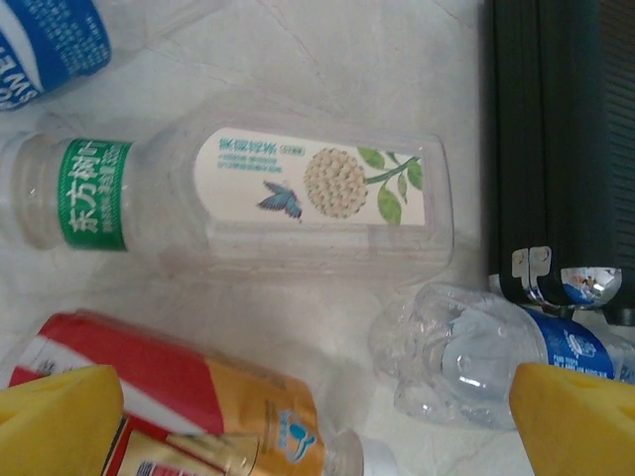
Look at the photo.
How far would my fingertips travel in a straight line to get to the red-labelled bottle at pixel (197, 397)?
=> From the fingertips, the distance to the red-labelled bottle at pixel (197, 397) comes to 0.041 meters.
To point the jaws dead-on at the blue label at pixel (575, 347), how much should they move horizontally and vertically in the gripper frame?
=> The alignment correction needed for the blue label at pixel (575, 347) in the end effector's frame is 0.109 meters right and 0.039 meters down.
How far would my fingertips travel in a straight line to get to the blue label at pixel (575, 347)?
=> From the fingertips, the distance to the blue label at pixel (575, 347) comes to 0.129 meters.
